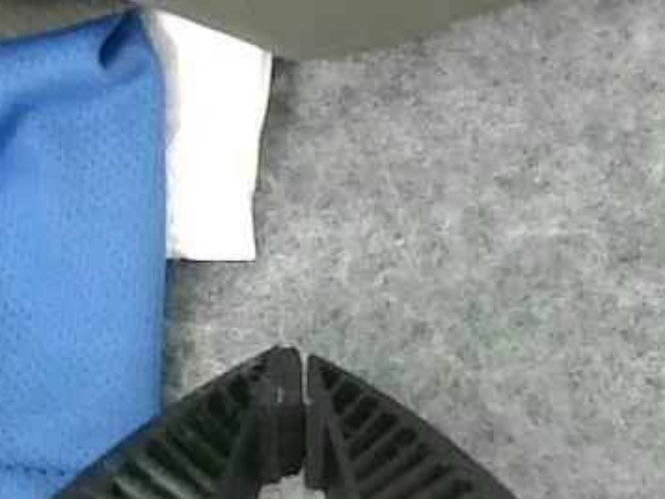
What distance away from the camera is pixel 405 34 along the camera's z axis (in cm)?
13.8

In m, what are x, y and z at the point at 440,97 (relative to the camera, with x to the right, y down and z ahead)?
(0.018, -0.026, 0.140)

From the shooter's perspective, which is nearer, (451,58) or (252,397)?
(252,397)

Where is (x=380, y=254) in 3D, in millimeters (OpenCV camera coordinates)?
(8, 1, 138)

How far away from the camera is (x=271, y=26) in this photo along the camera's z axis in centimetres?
13.7

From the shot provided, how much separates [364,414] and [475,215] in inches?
1.62

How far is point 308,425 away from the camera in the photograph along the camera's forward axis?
11.5 cm

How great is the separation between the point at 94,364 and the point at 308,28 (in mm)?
63

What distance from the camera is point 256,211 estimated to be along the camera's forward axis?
140 mm

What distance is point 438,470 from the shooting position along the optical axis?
0.331 feet

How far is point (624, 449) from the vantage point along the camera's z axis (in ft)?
0.439

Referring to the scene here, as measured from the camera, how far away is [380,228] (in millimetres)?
139

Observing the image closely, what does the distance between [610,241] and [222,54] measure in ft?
0.236

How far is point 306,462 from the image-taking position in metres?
0.116

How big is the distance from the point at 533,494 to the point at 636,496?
16 millimetres

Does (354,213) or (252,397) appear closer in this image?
(252,397)

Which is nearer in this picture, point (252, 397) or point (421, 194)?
point (252, 397)

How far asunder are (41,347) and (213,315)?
0.088 ft

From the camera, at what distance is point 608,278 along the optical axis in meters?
0.136

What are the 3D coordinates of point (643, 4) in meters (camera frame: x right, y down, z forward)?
(0.052, -0.041, 0.140)
